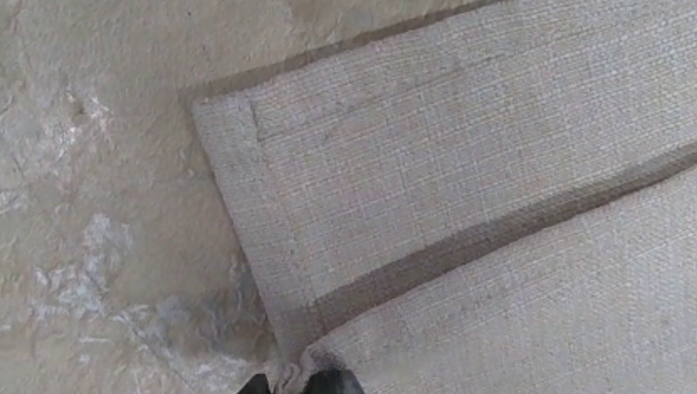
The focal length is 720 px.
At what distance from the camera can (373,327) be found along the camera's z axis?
157mm

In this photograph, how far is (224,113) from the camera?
0.140m

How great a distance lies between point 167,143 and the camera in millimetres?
140

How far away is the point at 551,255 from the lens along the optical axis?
0.159 m

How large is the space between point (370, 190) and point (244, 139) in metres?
0.027

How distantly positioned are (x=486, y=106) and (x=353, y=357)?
0.061 m

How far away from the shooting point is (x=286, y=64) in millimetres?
139

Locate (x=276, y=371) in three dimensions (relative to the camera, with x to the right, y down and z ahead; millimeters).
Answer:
(-16, 39, 157)

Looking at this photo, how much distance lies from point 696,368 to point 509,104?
0.277 ft

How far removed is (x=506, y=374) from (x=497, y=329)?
0.041 ft

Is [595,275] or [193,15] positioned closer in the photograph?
[193,15]

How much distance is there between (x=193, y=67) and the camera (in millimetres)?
137

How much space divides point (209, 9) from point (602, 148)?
0.277 feet

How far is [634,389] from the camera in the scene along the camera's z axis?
0.173 metres

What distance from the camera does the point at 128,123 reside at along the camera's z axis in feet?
0.452

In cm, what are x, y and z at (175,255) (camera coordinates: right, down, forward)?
(-3.5, 1.2, 14.6)

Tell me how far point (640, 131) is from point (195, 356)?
4.18 inches

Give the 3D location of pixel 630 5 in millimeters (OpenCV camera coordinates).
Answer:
(55, -37, 146)

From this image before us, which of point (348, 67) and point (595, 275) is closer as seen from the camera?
point (348, 67)

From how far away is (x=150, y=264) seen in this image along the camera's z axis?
14.6 cm
